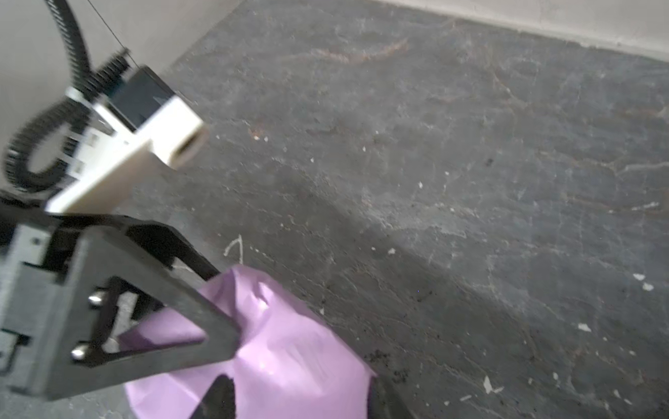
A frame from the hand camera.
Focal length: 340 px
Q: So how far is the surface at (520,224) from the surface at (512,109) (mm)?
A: Looks like 122 mm.
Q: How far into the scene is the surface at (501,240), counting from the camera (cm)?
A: 29.4 cm, roughly.
